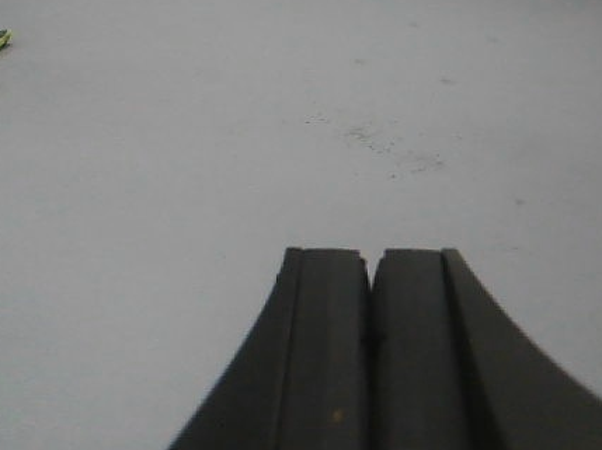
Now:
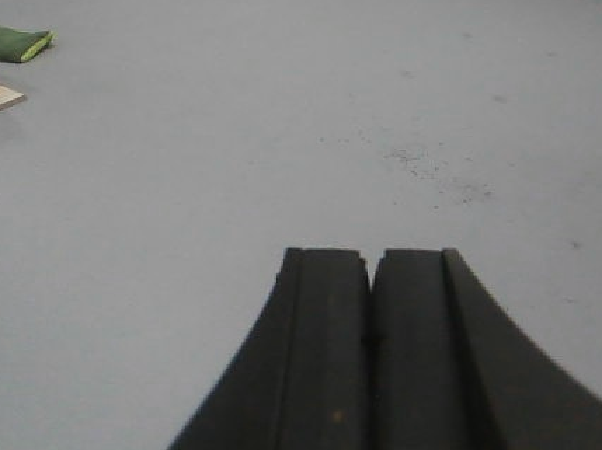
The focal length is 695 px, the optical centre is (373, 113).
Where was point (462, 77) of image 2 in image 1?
[412, 63]
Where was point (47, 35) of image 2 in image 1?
[4, 35]
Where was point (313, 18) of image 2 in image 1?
[267, 13]
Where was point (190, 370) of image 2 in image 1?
[176, 325]
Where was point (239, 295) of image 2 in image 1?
[216, 259]
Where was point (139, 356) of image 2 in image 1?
[127, 316]
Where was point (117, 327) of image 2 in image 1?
[103, 292]
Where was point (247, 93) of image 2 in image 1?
[209, 83]
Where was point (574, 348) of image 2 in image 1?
[521, 287]
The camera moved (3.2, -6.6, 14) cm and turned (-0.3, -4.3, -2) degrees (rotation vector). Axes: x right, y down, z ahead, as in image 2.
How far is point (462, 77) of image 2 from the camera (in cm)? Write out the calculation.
In image 1: (412, 63)
Lens distortion: small
With the camera's turn undone = (412, 63) rotated by (0.3, 4.3, 2) degrees = (466, 61)
Parallax in y = 61 - 77 = -16 px
Pixels from centre = 61 - 113 = -52 px
Depth = (focal length * move down - pixels from centre * move ahead) / parallax = (695 * (-6.6) - (-52) * 14) / (-16) = (-4587 - (-728)) / (-16) = -3859 / (-16) = 241.2 cm
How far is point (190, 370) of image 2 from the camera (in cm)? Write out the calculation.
In image 1: (176, 325)
Lens distortion: small
With the camera's turn undone = (176, 325) rotated by (0.3, 4.3, 2) degrees = (225, 311)
Parallax in y = 311 - 370 = -59 px
Pixels from centre = 311 - 113 = 198 px
Depth = (focal length * move down - pixels from centre * move ahead) / parallax = (695 * (-6.6) - 198 * 14) / (-59) = (-4587 - 2772) / (-59) = -7359 / (-59) = 124.7 cm
